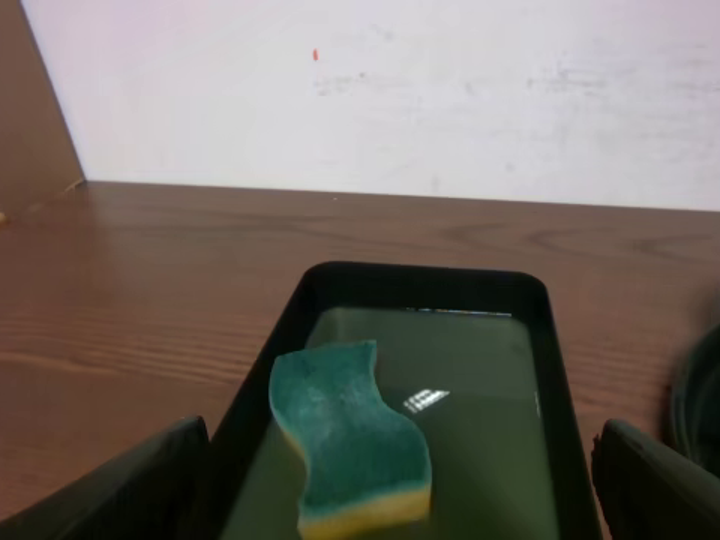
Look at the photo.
Tell me the distance between the surface at (450, 354) and the surface at (503, 54). I need it in cm. Answer in JSON.
Answer: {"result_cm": 33.1}
The surface at (276, 294) is how far from the camera (cm)? Answer in JSON.
Answer: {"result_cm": 43.3}
depth from camera for the surface at (107, 459)
I need it in cm. Answer in JSON.
Answer: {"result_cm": 29.4}
Depth check: which is nearer the camera, the surface at (450, 354) or the surface at (30, 479)? Answer in JSON.
Answer: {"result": "surface at (30, 479)"}
